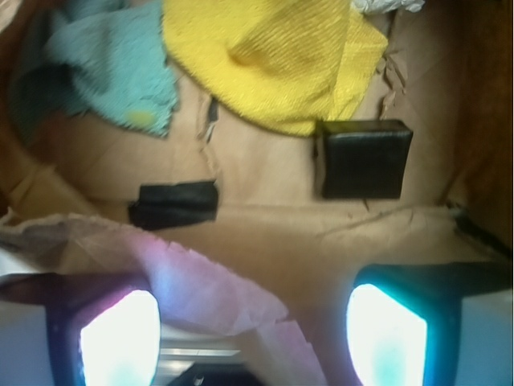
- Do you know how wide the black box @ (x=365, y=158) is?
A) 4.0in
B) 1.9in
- B
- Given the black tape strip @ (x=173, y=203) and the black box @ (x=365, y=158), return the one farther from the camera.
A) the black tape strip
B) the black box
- A
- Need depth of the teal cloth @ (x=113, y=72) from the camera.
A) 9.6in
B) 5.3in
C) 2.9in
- B
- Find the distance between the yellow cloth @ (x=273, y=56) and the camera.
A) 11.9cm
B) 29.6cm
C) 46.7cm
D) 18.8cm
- A
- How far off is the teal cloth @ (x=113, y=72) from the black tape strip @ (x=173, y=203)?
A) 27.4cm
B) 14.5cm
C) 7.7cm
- C
